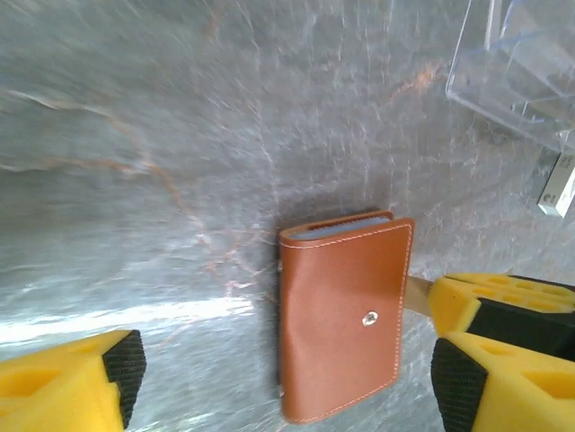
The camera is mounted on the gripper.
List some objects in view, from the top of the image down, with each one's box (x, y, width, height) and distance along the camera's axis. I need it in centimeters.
- clear plastic container: [447, 0, 128, 151], 24.0 cm
- brown leather wallet: [279, 212, 135, 211], 17.0 cm

